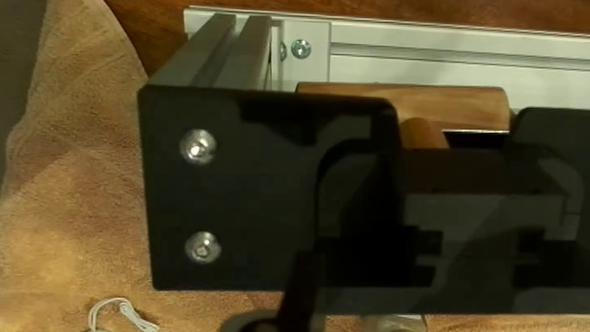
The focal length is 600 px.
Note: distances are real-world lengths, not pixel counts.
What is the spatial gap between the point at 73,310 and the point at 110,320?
0.03 m

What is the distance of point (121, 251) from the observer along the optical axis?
0.53 meters

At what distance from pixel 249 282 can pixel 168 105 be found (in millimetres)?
74

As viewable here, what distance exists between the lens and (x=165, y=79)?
0.23 m

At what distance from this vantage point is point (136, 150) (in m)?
0.46

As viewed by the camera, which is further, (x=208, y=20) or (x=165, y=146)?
(x=208, y=20)

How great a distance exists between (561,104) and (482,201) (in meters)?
0.31

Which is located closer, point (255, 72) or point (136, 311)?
point (255, 72)

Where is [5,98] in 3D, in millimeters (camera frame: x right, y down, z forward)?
(-562, -129, 1283)

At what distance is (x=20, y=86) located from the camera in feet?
4.18

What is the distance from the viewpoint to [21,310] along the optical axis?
54.5 centimetres

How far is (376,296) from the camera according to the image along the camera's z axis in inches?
7.50

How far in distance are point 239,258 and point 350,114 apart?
0.07 m

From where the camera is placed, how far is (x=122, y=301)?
0.53 meters

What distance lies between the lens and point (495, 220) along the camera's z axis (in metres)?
0.18

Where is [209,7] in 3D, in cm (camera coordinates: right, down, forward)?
(-5.8, -11.1, 44.7)

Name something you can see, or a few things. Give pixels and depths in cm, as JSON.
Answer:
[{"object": "towel", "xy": [62, 240], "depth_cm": 52.1}]

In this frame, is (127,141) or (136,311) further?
(136,311)
